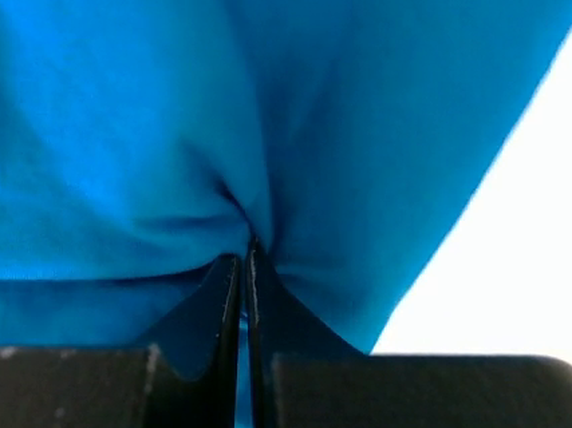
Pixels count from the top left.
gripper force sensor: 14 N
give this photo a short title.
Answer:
gripper pinching blue fabric
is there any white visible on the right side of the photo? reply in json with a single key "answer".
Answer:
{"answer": "yes"}
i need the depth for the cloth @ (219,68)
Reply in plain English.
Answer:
The cloth @ (219,68) is at a depth of 0.123 m.
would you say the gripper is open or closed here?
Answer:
it looks closed, with the two fingertips nearly touching.
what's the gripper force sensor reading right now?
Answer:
14 N
